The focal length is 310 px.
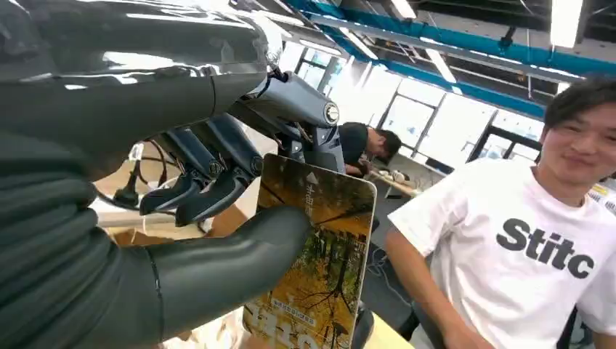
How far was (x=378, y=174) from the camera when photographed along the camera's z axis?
2257mm

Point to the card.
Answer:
(316, 262)
